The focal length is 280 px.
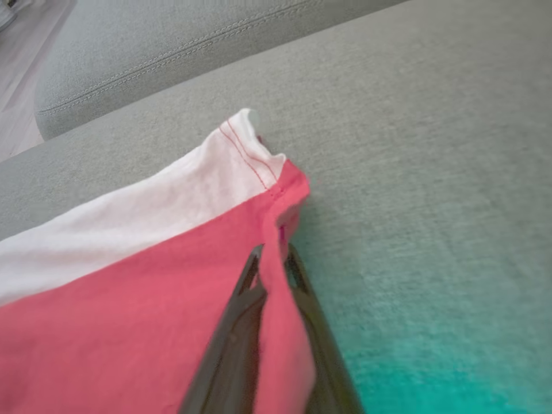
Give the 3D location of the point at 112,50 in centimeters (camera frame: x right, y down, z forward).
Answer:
(-19.3, -18.6, 34.0)

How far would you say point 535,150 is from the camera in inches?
3.98

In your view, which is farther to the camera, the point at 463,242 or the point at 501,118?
the point at 501,118

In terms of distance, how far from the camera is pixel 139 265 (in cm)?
11.2

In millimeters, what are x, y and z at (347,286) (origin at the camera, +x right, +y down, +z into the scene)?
(23, 26, 92)

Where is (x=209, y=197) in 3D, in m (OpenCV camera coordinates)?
(-0.029, -0.004, 0.122)

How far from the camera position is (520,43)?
0.14 metres

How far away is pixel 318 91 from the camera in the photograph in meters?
0.15

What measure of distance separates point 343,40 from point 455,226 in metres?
0.14

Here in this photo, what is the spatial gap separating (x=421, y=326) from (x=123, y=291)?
10.6cm

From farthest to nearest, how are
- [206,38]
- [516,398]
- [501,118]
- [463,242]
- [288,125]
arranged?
[206,38], [288,125], [501,118], [463,242], [516,398]

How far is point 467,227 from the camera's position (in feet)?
0.30

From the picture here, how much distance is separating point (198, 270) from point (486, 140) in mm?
119

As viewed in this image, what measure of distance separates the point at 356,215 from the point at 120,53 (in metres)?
0.36

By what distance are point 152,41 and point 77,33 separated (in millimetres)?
147

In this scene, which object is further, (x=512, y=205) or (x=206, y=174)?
(x=206, y=174)

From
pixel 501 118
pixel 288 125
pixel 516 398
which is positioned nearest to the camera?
pixel 516 398

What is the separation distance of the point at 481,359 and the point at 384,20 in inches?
7.35

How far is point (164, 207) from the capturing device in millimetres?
126

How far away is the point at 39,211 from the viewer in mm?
160

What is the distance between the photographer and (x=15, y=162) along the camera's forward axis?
21.6 centimetres

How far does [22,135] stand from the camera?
114.0cm

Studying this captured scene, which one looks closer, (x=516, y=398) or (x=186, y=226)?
(x=516, y=398)
